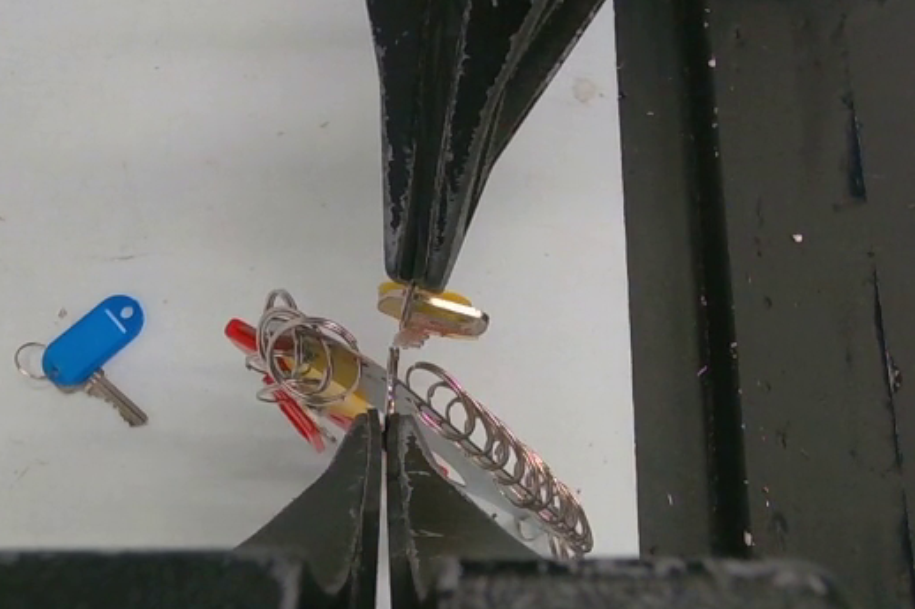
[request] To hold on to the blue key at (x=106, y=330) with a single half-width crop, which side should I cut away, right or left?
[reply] right
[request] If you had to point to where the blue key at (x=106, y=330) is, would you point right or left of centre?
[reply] left
